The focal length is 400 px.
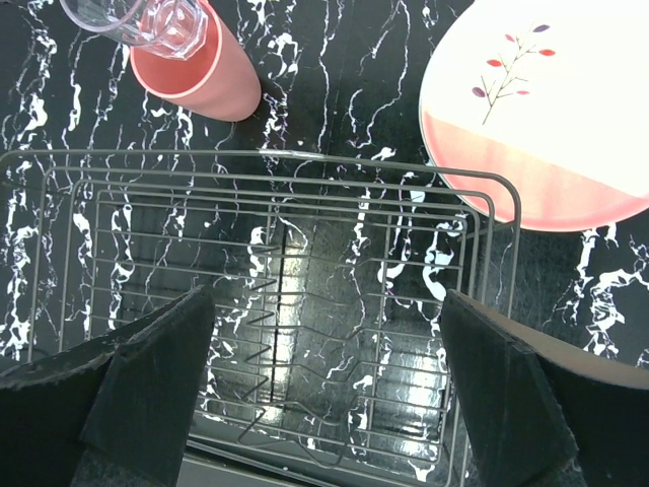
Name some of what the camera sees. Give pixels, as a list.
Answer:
- rack (295,156)
- pink band (537,133)

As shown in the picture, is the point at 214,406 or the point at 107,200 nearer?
the point at 214,406

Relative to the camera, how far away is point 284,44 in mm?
385

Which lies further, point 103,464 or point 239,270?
point 239,270

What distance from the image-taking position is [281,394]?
387 mm

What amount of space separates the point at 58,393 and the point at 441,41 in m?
0.360

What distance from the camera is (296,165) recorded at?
0.382m

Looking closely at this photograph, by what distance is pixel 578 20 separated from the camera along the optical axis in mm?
308

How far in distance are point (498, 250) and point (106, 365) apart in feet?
1.062

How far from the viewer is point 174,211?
16.25 inches

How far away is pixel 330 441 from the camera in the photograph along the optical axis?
14.72 inches

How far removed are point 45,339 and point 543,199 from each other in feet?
1.761

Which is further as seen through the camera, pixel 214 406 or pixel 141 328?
pixel 214 406

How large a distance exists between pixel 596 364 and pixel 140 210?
43.3cm

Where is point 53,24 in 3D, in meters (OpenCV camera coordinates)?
(-0.314, -0.254, 0.449)

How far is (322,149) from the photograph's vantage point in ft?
1.234

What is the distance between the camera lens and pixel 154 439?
10.0 cm

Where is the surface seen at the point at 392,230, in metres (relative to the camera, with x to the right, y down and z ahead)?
(0.058, -0.016, 0.361)
